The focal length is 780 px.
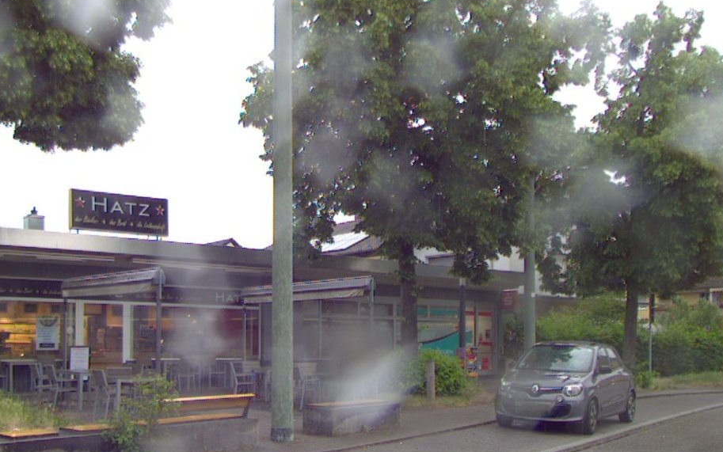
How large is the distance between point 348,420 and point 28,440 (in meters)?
5.96

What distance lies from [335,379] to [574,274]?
11.8 metres

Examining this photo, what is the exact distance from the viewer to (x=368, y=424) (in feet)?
41.5

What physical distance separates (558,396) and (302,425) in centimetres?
458

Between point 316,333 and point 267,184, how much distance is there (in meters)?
14.4

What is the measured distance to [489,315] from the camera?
3119 centimetres

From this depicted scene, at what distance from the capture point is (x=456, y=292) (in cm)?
2508

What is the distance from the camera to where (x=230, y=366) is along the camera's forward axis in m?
22.1

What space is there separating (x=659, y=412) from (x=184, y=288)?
12696 millimetres

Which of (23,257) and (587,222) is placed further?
(587,222)

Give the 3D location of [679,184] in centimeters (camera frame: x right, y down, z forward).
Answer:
(900, -105, 2465)

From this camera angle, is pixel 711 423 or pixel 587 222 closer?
pixel 711 423

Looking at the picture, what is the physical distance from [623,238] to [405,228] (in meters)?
9.11

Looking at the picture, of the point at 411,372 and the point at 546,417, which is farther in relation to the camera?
the point at 411,372

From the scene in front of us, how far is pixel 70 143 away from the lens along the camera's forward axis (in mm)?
16554

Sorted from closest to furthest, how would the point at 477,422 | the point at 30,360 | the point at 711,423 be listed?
the point at 477,422 < the point at 711,423 < the point at 30,360

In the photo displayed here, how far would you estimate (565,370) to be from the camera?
14046 mm

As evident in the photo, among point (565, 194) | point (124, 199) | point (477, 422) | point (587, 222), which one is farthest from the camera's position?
point (565, 194)

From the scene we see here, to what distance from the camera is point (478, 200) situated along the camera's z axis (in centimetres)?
1936

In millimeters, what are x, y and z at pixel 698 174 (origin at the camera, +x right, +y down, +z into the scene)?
(9386, -1285, 24318)

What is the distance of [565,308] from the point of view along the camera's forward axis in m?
35.8

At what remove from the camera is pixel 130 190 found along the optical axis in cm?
2028

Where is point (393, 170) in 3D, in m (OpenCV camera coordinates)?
(0.73, -1.32, 20.50)
